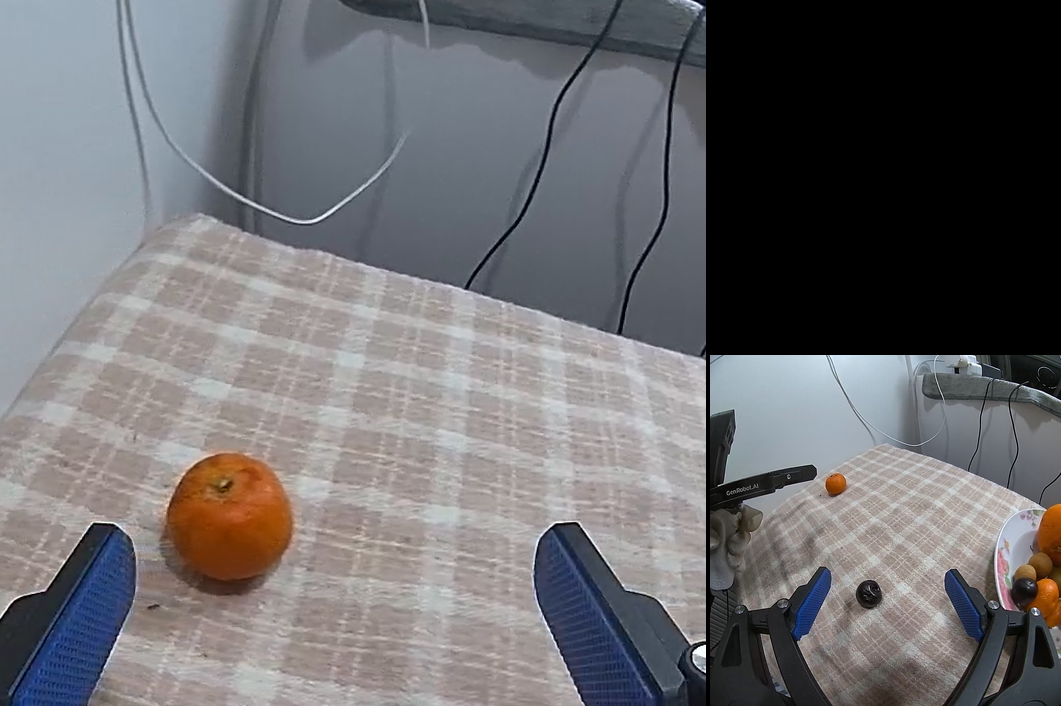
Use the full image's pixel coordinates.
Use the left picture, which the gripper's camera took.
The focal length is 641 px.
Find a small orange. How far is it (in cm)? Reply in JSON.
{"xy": [229, 514], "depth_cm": 17.9}
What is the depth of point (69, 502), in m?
0.199
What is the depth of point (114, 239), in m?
0.294
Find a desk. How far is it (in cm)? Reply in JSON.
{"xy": [452, 401], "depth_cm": 27.4}
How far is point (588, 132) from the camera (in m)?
0.444
